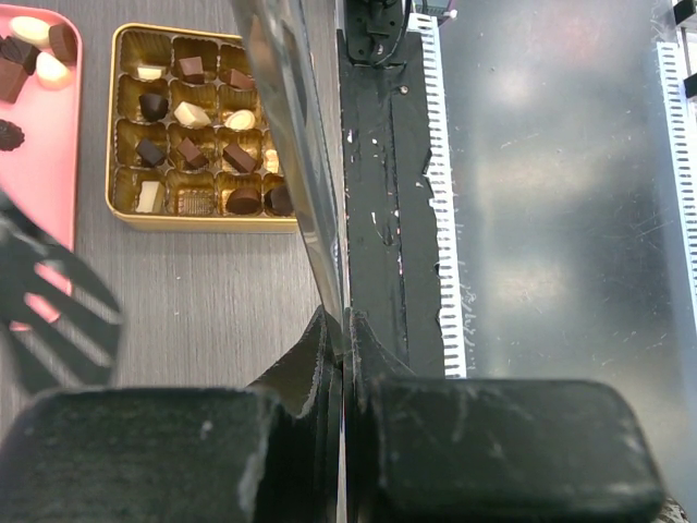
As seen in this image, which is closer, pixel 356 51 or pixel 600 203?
pixel 356 51

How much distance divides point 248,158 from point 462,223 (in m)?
0.248

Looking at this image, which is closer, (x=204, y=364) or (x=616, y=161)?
(x=204, y=364)

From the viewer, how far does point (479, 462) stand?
0.031 metres

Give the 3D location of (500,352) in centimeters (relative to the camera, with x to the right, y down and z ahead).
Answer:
(17.2, 10.1, 48.6)

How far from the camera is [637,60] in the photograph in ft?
1.933

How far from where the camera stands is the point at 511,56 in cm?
54.1

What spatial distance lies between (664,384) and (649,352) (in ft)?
0.142

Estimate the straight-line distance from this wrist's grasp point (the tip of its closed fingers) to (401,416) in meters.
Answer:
0.117

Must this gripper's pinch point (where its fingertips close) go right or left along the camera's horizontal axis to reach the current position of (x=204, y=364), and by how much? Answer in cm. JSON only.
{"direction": "left", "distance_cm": 13.8}

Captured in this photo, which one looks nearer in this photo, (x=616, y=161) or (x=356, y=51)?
(x=356, y=51)

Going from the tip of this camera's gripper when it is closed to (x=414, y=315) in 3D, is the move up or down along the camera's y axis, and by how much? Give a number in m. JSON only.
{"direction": "down", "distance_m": 0.038}

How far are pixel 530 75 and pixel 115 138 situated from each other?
0.489 meters

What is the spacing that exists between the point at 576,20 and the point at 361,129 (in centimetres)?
35.6

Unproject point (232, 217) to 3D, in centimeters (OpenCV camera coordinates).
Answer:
(-10.4, -4.1, 38.1)

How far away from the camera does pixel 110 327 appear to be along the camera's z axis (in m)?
0.400

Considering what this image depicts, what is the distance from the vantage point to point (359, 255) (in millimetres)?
464

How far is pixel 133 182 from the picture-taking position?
39.4 cm

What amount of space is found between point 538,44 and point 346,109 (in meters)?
0.283

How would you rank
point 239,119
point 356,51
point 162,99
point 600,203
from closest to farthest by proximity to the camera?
point 162,99 < point 239,119 < point 356,51 < point 600,203

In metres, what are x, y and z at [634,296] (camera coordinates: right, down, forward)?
(0.362, 0.042, 0.538)

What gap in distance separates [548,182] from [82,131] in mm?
523

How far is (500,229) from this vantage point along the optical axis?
50.6cm

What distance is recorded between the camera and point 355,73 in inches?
19.27

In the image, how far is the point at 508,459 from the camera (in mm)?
31

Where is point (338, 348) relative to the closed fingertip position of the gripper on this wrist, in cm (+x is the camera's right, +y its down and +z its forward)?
(0.1, 0.2, -4.5)

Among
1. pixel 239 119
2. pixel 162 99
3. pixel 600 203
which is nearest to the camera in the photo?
pixel 162 99
